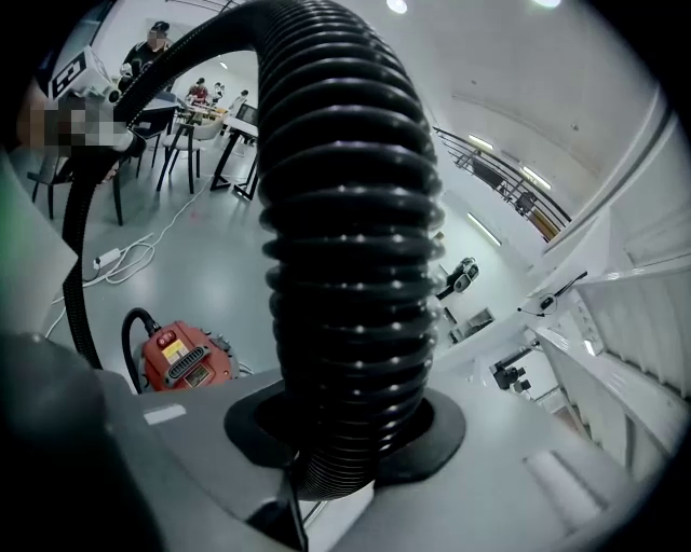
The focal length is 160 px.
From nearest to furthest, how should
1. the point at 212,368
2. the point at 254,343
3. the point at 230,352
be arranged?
the point at 212,368, the point at 230,352, the point at 254,343

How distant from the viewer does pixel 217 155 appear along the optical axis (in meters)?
1.886

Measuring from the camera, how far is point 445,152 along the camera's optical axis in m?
2.093

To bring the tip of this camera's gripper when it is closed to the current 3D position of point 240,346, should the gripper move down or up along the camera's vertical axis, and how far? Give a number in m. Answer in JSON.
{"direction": "down", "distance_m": 0.310}

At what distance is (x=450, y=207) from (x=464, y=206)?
1.368ft

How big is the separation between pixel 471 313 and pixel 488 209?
108.06 inches

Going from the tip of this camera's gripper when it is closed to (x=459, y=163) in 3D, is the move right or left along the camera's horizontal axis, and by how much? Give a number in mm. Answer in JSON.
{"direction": "right", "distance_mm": 3051}

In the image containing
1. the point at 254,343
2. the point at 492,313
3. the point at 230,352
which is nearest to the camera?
the point at 230,352

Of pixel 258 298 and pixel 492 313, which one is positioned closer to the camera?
pixel 258 298

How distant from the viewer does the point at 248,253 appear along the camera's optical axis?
4.022 feet

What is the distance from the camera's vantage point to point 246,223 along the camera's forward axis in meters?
1.431

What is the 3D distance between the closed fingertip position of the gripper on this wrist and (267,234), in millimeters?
1714

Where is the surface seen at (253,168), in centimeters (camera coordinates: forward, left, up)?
(173.1, 121.5, 146.9)

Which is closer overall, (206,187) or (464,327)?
(206,187)

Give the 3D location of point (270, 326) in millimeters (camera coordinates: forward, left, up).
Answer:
(974, 483, -295)

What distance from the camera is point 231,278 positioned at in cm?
98.9

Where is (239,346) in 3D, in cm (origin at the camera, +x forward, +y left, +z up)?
(76.4, 58.2, -36.3)

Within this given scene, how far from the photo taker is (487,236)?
3.549 meters

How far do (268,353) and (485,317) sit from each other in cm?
496.6

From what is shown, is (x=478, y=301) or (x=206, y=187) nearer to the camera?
(x=206, y=187)

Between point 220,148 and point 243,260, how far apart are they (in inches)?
117.63

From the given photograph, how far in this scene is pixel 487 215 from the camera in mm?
3250

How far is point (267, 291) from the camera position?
3.708 ft

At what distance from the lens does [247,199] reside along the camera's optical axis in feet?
5.552

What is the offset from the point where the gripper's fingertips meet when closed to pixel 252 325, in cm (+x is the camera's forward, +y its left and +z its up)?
(79.0, 56.2, -22.0)

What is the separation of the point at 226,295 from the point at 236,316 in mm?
159

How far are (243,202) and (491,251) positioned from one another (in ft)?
17.788
